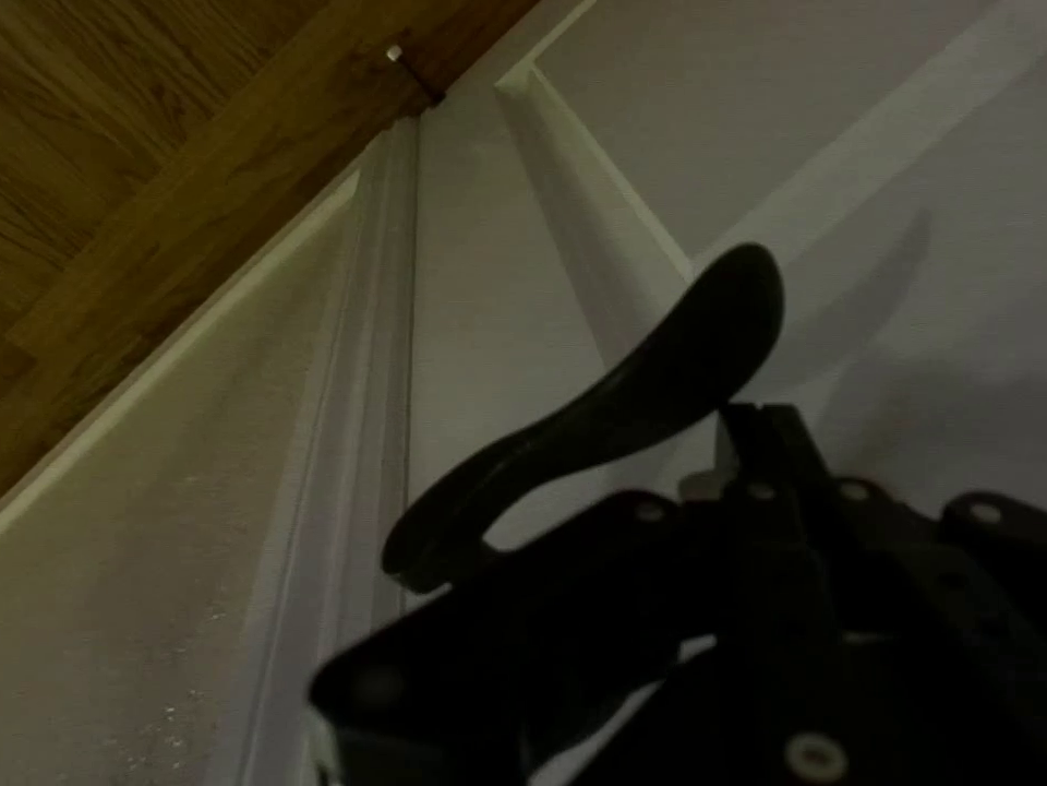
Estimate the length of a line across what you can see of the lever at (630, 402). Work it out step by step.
True size ≈ 10.8 cm
Endpoints: (401, 584), (782, 282)
Apparent size = √((782 - 401)² + (584 - 282)²) = 486 px
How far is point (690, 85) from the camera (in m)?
0.44
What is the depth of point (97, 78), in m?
0.91
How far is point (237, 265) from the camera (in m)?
1.05
